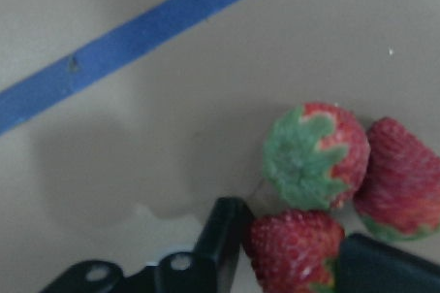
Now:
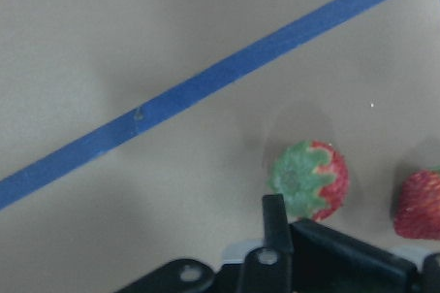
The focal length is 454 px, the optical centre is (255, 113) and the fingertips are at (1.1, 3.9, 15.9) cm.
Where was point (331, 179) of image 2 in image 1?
[343, 152]
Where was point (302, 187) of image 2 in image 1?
[306, 172]
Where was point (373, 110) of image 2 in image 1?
[390, 57]
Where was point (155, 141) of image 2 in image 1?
[98, 102]
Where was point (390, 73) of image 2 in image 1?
[414, 8]
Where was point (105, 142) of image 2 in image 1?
[26, 104]
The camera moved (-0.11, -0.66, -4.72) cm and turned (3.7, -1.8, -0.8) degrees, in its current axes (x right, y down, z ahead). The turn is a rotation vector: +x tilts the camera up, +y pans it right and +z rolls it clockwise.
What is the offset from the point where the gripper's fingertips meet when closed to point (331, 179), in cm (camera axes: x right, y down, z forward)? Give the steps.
Match in image 1: (343, 152)
Lens distortion: small
Corrected for the turn = (343, 152) rotated by (-3.7, 1.8, 0.8) degrees = (358, 183)
Disparity in x = 358 - 331 = 27 px
Pixels from centre = 358 - 255 = 103 px
Depth = (focal length × move right - pixels from centre × move ahead) / disparity = (454 × (-0.11) - 103 × (-4.72)) / 27 = (-49.94 - (-486.16)) / 27 = 436.22 / 27 = 16.2 cm
Right of the camera = (x - centre x) × depth / focal length = (331 - 255) × 16.2 / 454 = 2.7 cm
Down from the camera = (y - centre y) × depth / focal length = (179 - 113) × 16.2 / 454 = 2.4 cm
From the fingertips = (right, down, depth) - fingertips = (2.7, 2.4, 16.2) - (1.1, 3.9, 15.9) = (1.6, -1.5, 0.3) cm
Between the fingers? maybe
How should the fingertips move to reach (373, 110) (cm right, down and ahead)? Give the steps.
Match in image 1: (390, 57)
Lens distortion: small
Corrected for the turn = (390, 57) rotated by (-3.7, 1.8, 0.8) degrees = (405, 88)
Disparity in x = 405 - 373 = 32 px
Pixels from centre = 405 - 255 = 150 px
Depth = (focal length × move right - pixels from centre × move ahead) / disparity = (454 × (-0.11) - 150 × (-4.72)) / 32 = (-49.94 - (-708)) / 32 = 658.06 / 32 = 20.6 cm
Right of the camera = (x - centre x) × depth / focal length = (373 - 255) × 20.6 / 454 = 5.4 cm
Down from the camera = (y - centre y) × depth / focal length = (110 - 113) × 20.6 / 454 = -0.1 cm
From the fingertips = (right, down, depth) - fingertips = (5.4, -0.1, 20.6) - (1.1, 3.9, 15.9) = (4.3, -4.0, 4.7) cm
Between the fingers? no
